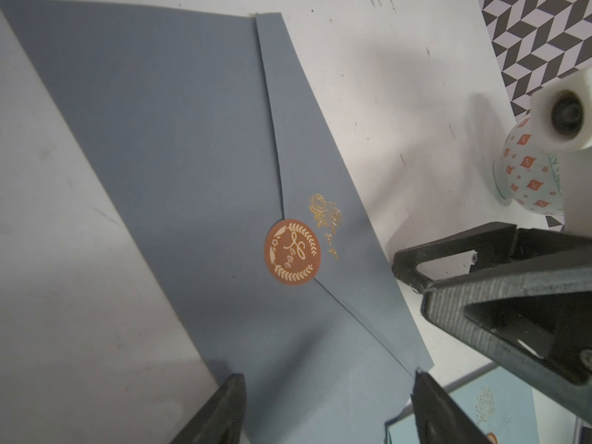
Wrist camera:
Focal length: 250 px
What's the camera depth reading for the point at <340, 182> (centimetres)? around 15.3 centimetres
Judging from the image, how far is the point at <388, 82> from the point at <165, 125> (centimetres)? around 17.2 centimetres
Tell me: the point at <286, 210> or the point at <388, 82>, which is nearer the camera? the point at <286, 210>
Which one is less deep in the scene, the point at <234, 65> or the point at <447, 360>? the point at <234, 65>
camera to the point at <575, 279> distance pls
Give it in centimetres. around 8.2 centimetres
